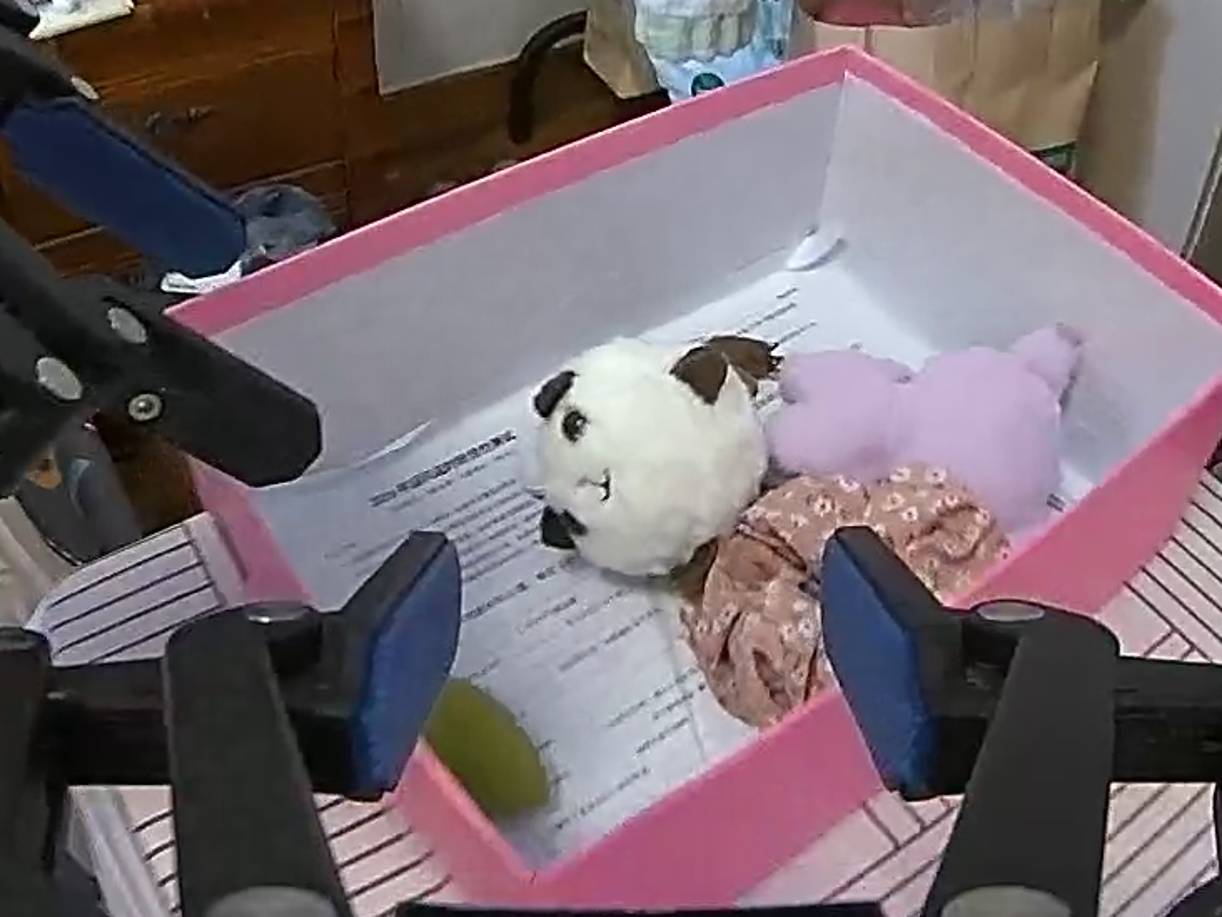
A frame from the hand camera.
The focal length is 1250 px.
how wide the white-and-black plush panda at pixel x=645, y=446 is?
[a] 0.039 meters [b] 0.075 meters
b
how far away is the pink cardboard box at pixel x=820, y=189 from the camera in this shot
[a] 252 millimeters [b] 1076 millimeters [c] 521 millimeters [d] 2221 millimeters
c
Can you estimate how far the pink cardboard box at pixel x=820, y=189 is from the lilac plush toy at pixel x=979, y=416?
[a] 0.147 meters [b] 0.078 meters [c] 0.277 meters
a
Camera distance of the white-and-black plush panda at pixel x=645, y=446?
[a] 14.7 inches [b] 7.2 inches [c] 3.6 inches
a
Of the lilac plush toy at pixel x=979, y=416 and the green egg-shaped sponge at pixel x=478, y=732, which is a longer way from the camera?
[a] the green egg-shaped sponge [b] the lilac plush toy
b
